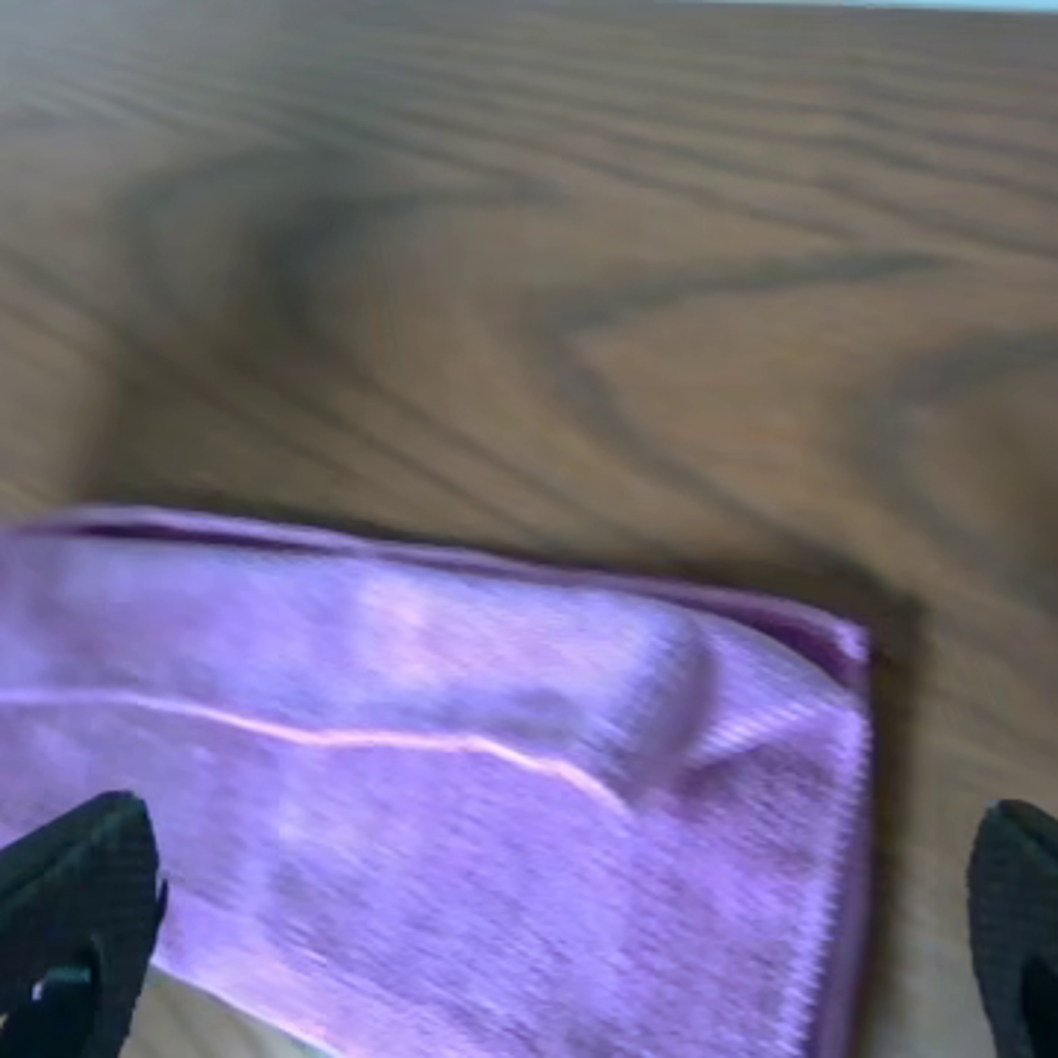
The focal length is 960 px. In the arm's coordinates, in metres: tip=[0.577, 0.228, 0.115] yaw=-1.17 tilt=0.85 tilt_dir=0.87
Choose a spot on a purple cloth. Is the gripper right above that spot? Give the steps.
Purple cloth: at (498, 768)
Going straight down, the gripper lands at: (807, 851)
Offset right in the image ≈ -0.073 m
Offset up in the image ≈ 0.017 m
Image right, in the arm's axes = (cos(yaw), sin(yaw)) = (cos(-1.17), sin(-1.17)) = (0.390, -0.921)
Image up, in the arm's axes = (-sin(yaw), cos(yaw)) = (0.921, 0.390)
Move = offset right · image right + offset up · image up = -0.073 · (0.390, -0.921) + 0.017 · (0.921, 0.390) = (-0.013, 0.074) m
New position = tip + move = (0.577, 0.228) + (-0.013, 0.074) = (0.564, 0.302) m
Length of the move = √((-0.013)² + 0.074²) = 0.075 m
Lined up (within 0.02 m)? 0.075 ≥ 0.02, so no
